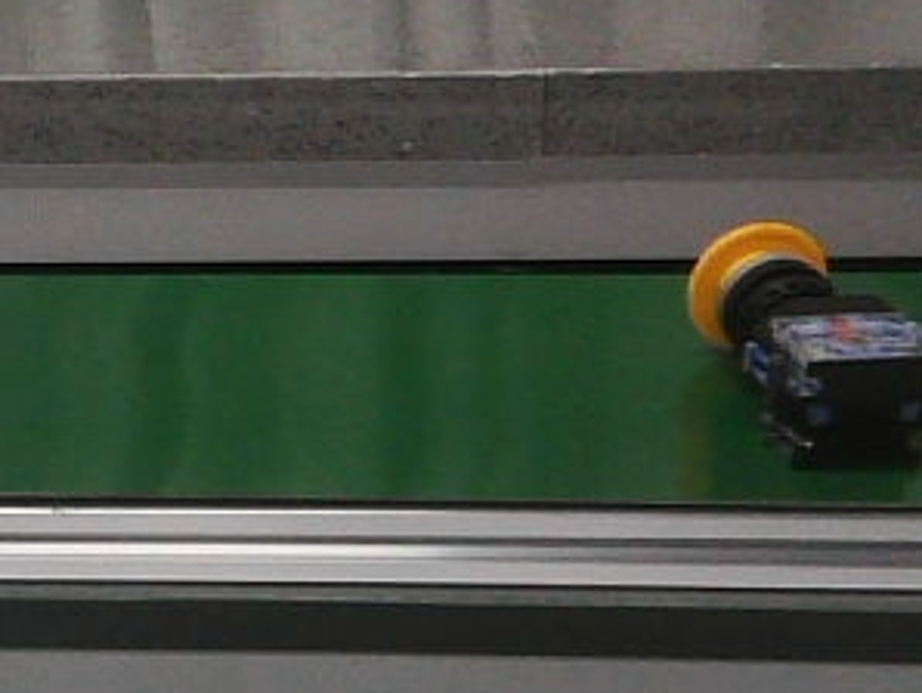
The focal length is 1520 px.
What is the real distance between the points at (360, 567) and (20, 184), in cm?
37.8
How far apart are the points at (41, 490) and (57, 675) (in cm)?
7.0
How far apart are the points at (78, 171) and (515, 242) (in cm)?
19.9
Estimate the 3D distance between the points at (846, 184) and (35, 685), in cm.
44.6
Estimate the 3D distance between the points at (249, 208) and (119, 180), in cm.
6.0
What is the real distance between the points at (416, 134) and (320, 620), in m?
0.29
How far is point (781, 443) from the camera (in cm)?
37.4
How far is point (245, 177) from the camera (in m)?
0.68
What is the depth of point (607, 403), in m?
0.40
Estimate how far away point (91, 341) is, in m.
0.44
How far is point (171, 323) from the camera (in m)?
0.46
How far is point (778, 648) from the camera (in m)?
0.41
